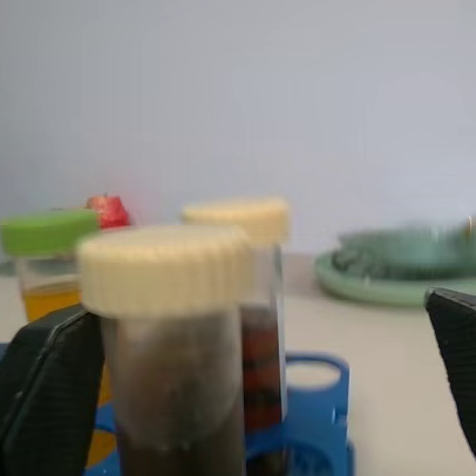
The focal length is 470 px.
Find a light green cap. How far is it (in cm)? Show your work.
Location: (46, 233)
Edges: (0, 239), (99, 226)
Size in the image = sqrt((99 - 0)**2 + (239 - 226)**2) = 100 px
Real size ~ 3.6 cm
Distance = focal length * real size / size in the image = 470 * 3.6 / 100 = 16.9 cm
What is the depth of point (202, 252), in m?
0.078
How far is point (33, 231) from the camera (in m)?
0.163
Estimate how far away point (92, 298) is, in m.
0.078
